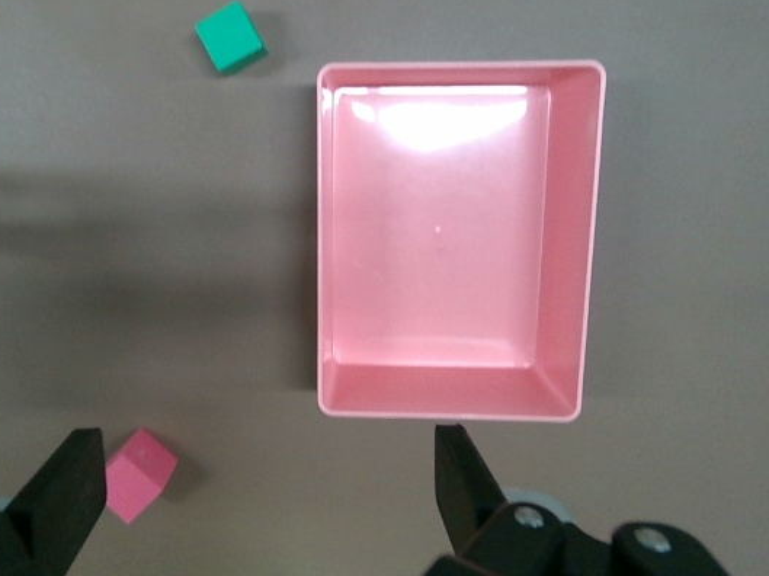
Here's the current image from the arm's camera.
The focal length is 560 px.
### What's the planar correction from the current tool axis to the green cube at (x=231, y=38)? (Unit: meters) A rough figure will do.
Left by 0.06 meters, up by 0.20 meters.

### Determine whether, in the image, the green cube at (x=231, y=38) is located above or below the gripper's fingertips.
Above.

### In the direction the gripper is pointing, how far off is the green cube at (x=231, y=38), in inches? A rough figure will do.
16 inches.

